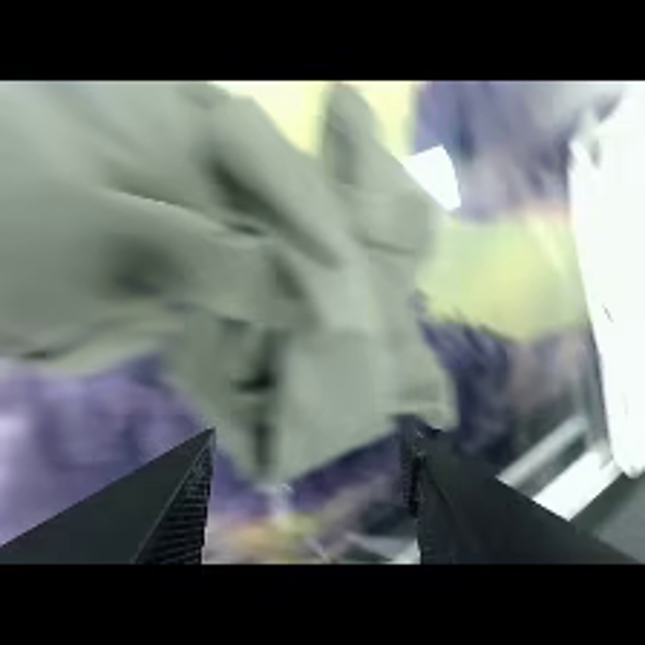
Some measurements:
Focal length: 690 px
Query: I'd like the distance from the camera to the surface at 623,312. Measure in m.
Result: 0.693 meters
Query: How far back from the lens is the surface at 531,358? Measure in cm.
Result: 61.8 centimeters
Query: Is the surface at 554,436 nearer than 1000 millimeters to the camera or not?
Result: yes
